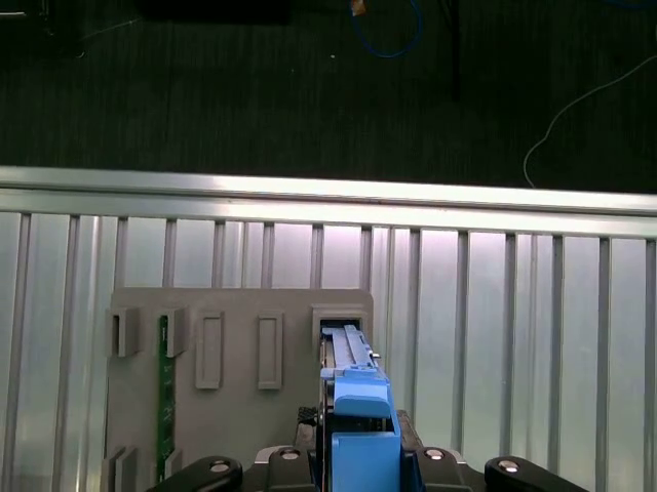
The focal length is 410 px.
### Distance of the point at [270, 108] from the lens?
1.150 meters.

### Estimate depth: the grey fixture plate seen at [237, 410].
0.313 meters.

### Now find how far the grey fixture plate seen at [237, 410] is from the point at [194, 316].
0.080 meters.

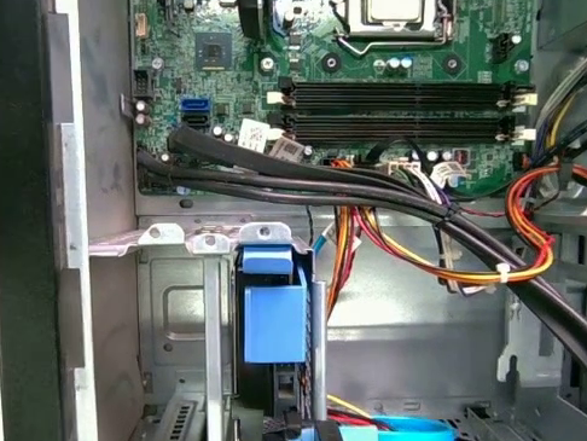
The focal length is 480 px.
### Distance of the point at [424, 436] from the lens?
0.161 meters.

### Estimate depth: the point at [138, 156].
0.281 meters.

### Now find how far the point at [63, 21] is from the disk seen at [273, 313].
0.111 meters.

